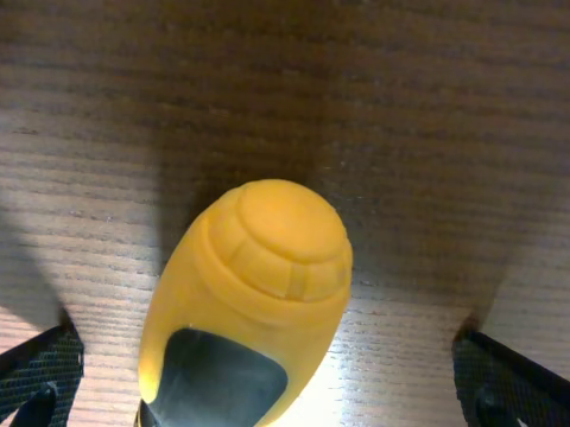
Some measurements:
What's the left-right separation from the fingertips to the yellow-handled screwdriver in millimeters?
3 mm left.
